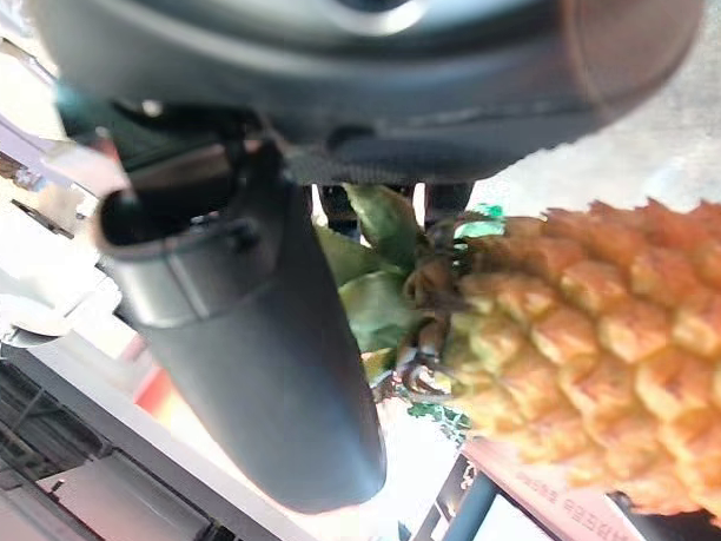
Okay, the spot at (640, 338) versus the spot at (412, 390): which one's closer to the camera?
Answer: spot at (640, 338)
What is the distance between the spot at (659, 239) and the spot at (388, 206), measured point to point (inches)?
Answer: 3.2
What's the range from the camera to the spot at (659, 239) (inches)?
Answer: 4.2
